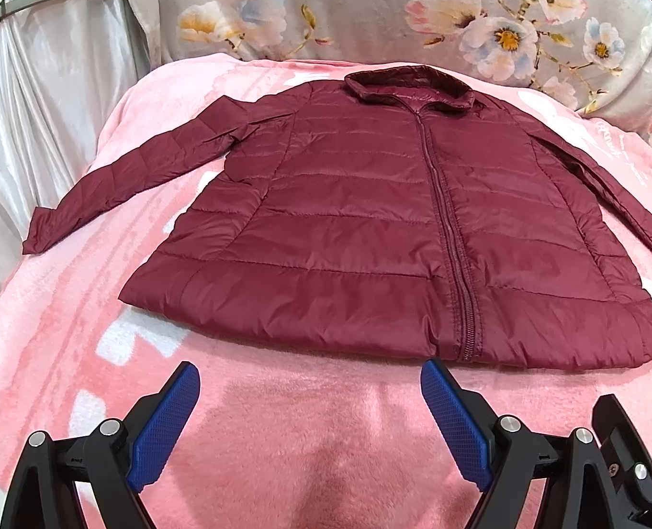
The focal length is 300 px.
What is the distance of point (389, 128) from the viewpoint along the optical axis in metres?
0.38

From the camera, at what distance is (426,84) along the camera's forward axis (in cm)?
49.1

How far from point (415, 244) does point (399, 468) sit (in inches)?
6.06

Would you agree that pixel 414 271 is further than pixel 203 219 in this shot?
No

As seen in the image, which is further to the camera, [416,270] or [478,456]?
[416,270]

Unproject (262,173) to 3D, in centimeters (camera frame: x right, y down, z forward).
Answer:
(-7.0, -10.1, 31.3)

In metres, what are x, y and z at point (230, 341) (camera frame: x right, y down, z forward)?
(-0.068, 0.055, 0.200)

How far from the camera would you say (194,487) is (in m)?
0.13

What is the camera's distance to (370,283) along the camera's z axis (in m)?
0.19

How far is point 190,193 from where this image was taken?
32.4 cm

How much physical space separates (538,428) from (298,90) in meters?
0.60

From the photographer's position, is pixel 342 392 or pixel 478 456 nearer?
pixel 478 456

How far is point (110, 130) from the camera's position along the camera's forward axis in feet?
1.54

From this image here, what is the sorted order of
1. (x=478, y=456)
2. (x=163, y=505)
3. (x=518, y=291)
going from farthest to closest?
(x=518, y=291)
(x=163, y=505)
(x=478, y=456)

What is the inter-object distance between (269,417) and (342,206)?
0.18 m

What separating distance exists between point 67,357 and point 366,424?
0.27m

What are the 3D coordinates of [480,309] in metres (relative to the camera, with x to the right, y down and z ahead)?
(0.097, 0.027, 0.166)

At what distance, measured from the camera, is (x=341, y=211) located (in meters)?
0.25

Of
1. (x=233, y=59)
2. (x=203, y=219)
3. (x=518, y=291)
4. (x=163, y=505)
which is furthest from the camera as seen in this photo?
(x=233, y=59)

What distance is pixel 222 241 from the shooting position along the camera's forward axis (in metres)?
0.24

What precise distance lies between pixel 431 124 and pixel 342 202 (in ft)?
0.85

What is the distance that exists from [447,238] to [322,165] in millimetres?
161

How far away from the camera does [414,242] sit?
0.21m
